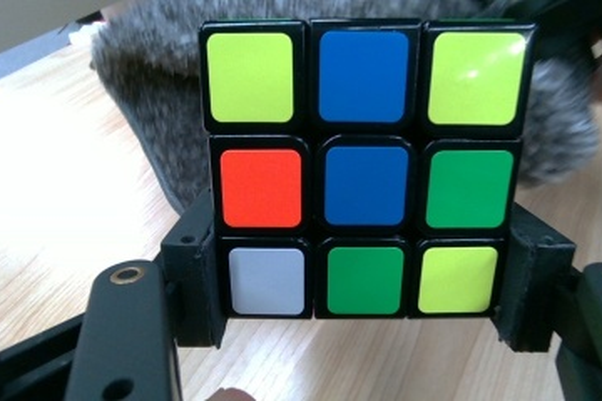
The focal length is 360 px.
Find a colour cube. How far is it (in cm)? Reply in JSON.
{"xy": [363, 111], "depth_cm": 7.1}
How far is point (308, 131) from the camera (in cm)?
7.4
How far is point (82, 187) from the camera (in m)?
0.244
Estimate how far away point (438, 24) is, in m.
0.066
